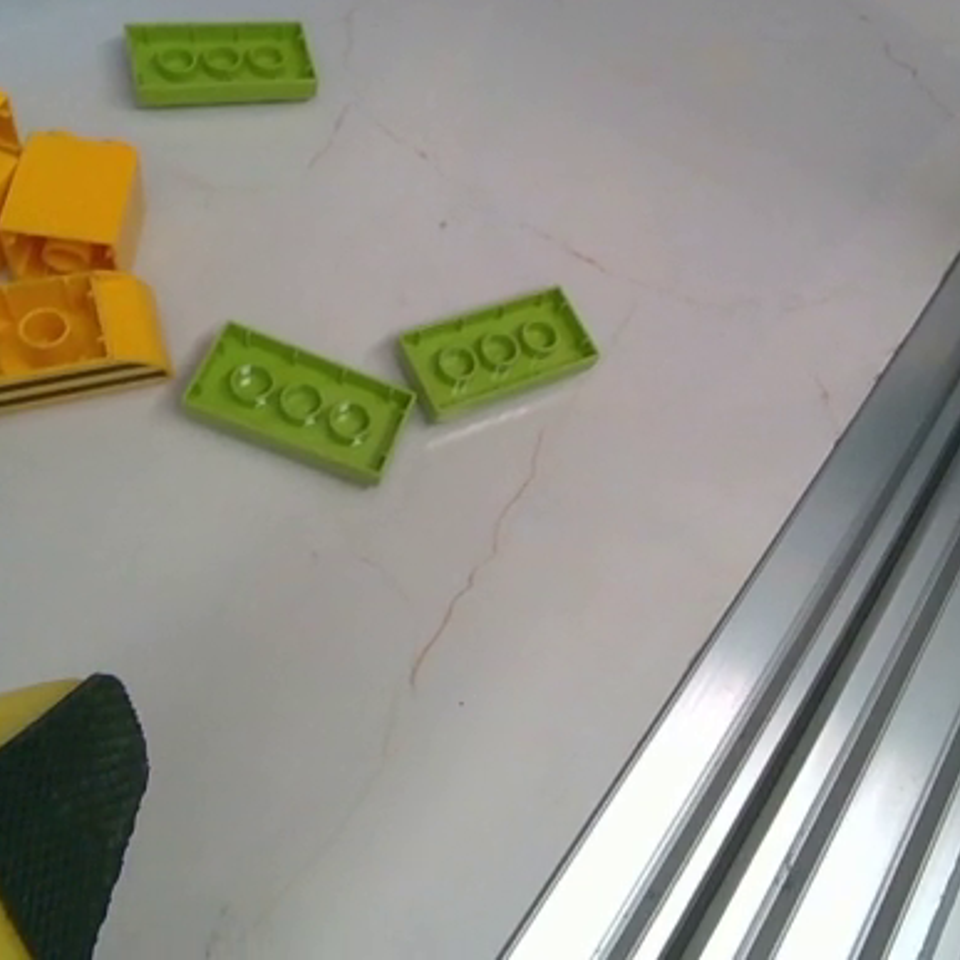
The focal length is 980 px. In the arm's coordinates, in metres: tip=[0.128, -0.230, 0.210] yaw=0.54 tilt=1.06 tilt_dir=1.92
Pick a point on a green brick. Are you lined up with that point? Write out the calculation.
Green brick: at (286, 400)
Where the gripper would land if lowered straight down: (374, 894)
Offset right in the image ~ -0.044 m
Offset up in the image ~ 0.135 m
Image right, in the arm's axes = (cos(yaw), sin(yaw)) = (cos(0.54), sin(0.54)) = (0.858, 0.514)
Image up, in the arm's axes = (-sin(yaw), cos(yaw)) = (-0.514, 0.858)
Move = offset right * image right + offset up * image up = -0.044 * (0.858, 0.514) + 0.135 * (-0.514, 0.858) = (-0.107, 0.093) m
Target = tip + move = (0.128, -0.230) + (-0.107, 0.093) = (0.021, -0.137) m
Length of the move = sqrt((-0.107)**2 + 0.093**2) = 0.142 m
Lined up (within 0.02 m)? 0.142 >= 0.02, so no
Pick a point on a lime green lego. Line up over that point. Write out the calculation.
Lime green lego: at (259, 60)
Where the gripper would land if lowered straight down: (374, 894)
Offset right in the image ~ -0.078 m
Offset up in the image ~ 0.276 m
Image right, in the arm's axes = (cos(yaw), sin(yaw)) = (cos(0.54), sin(0.54)) = (0.858, 0.514)
Image up, in the arm's axes = (-sin(yaw), cos(yaw)) = (-0.514, 0.858)
Move = offset right * image right + offset up * image up = -0.078 * (0.858, 0.514) + 0.276 * (-0.514, 0.858) = (-0.209, 0.197) m
Target = tip + move = (0.128, -0.230) + (-0.209, 0.197) = (-0.081, -0.033) m
Length of the move = sqrt((-0.209)**2 + 0.197**2) = 0.287 m
Lined up before the move (within 0.02 m)? 0.287 >= 0.02, so no
